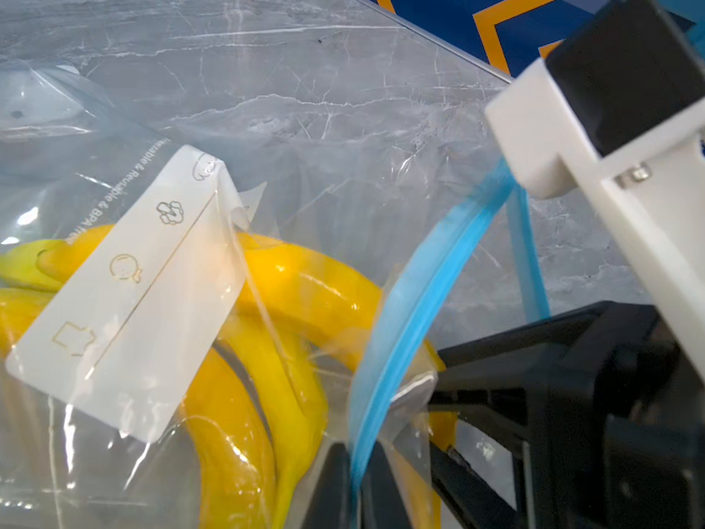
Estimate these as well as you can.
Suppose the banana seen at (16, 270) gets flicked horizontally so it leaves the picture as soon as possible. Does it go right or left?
left

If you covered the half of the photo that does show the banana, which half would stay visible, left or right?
right

